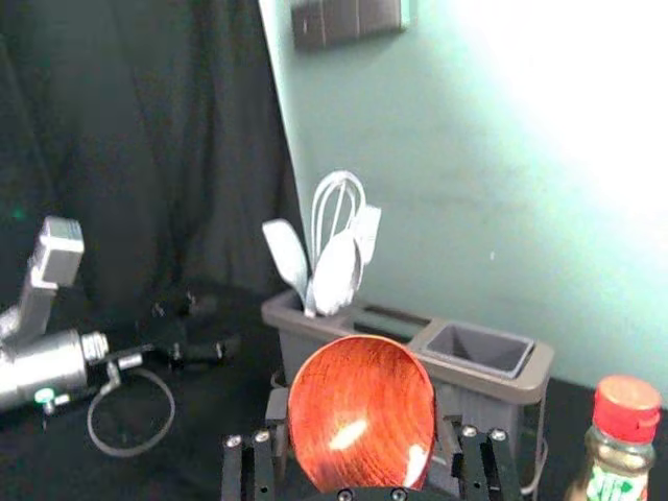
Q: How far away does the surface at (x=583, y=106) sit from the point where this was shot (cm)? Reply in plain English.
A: From where the picture was taken, the surface at (x=583, y=106) is about 65.1 cm away.
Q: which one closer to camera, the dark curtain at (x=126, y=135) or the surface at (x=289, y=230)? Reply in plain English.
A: Comparing how far the dark curtain at (x=126, y=135) and the surface at (x=289, y=230) are from the camera, the nearer is the surface at (x=289, y=230).
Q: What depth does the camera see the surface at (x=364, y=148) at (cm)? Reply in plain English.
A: The camera sees the surface at (x=364, y=148) at a depth of 92.0 cm.
